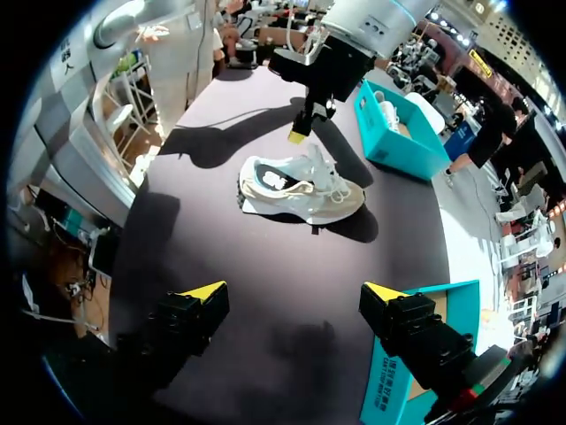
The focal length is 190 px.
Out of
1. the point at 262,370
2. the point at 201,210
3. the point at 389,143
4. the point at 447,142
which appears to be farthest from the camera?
the point at 447,142

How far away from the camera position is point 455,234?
1.594m

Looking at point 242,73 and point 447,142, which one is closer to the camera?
point 242,73

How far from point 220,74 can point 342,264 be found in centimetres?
95.1

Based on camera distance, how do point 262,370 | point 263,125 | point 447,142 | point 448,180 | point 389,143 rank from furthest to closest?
point 447,142 > point 448,180 > point 263,125 > point 389,143 > point 262,370

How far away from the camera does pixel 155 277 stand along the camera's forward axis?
303mm

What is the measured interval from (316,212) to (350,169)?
214 mm

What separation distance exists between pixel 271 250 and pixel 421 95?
414.5 centimetres

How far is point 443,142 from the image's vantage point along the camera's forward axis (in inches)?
97.37

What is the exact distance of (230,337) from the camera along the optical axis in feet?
0.966

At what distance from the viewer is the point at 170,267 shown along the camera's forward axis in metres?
0.321

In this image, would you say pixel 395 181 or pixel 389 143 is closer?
pixel 389 143

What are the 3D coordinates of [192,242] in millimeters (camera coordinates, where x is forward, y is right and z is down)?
(354, -221, 52)

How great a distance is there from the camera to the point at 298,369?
11.38 inches

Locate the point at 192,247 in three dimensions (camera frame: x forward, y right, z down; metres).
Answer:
(0.350, -0.219, 0.063)

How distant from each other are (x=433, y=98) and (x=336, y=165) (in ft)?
13.025

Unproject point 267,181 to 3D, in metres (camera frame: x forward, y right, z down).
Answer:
(0.347, -0.053, -0.069)

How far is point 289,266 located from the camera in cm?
37.8

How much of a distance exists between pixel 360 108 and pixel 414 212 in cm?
45.0

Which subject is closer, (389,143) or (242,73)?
(389,143)

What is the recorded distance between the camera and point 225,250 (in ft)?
1.194

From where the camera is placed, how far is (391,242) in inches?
17.64

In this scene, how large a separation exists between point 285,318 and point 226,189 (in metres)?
0.313
